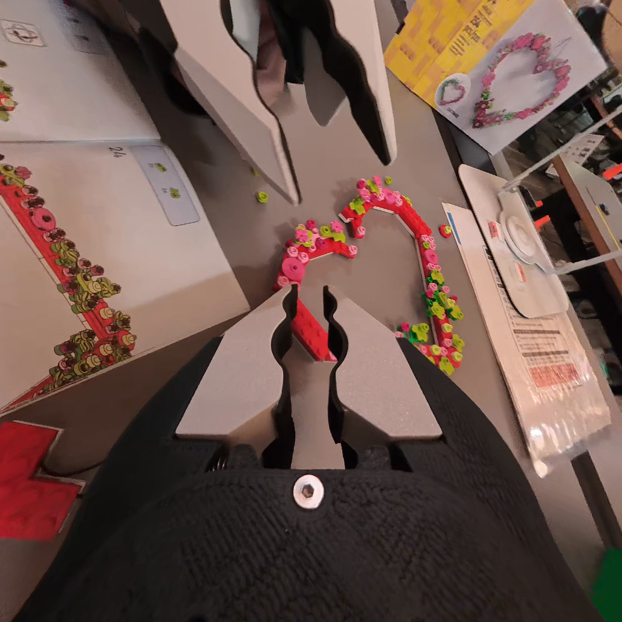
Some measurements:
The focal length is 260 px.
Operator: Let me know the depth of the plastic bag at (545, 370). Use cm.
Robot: about 29.9 cm
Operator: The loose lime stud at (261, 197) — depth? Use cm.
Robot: about 18.9 cm
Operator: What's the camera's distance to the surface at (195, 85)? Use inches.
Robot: about 3.8 in
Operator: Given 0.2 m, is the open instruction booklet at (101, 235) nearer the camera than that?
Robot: yes
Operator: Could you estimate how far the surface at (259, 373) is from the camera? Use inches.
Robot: about 3.2 in
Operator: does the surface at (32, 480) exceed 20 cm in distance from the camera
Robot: no
